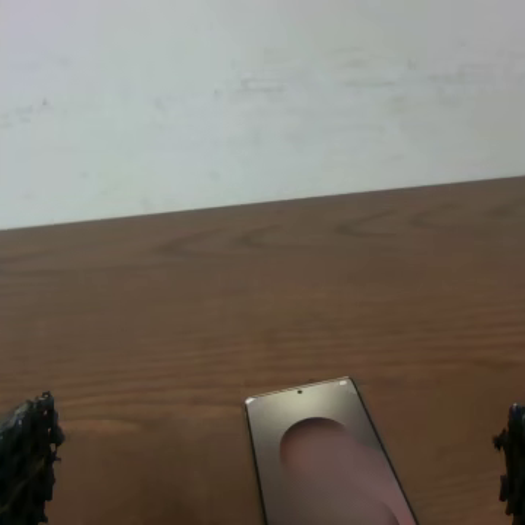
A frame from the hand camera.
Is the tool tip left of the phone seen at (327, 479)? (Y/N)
Y.
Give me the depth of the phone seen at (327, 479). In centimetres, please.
27.4 cm.
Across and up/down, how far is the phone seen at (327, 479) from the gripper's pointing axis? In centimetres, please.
Right 2.2 cm, then down 16.1 cm.
